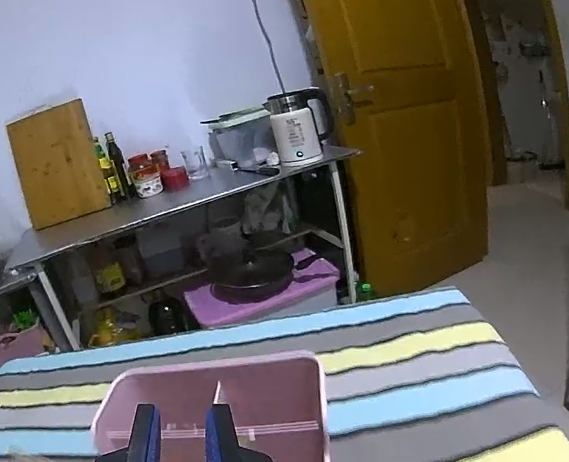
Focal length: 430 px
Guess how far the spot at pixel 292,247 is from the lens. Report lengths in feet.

5.5

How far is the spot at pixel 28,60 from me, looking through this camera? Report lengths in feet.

4.3

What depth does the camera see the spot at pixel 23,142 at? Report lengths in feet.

4.4

